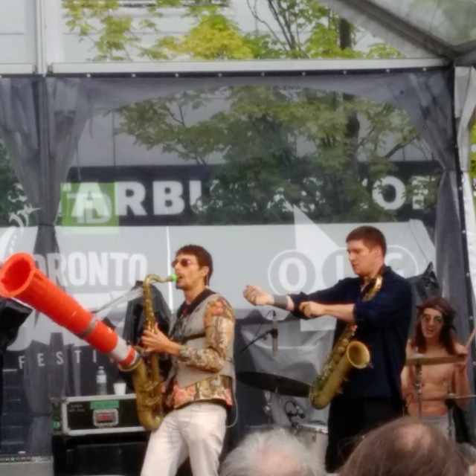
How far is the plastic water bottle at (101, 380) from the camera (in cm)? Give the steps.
Edges: (101, 365), (101, 395)
True size ≈ 16.2 cm
Size in the image = 395 - 365 = 30 px
Focal length ≈ 1980 px
Depth = focal length × true size / size in the image = 1980 × 16.2 / 30 = 1069.2 cm
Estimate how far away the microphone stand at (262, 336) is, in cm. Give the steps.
Edges: (239, 350), (277, 343)
True size ≈ 22.4 cm
Size in the image = √((277 - 239)² + (350 - 343)²) = 39 px
Depth = focal length × true size / size in the image = 1980 × 22.4 / 39 = 1137.2 cm
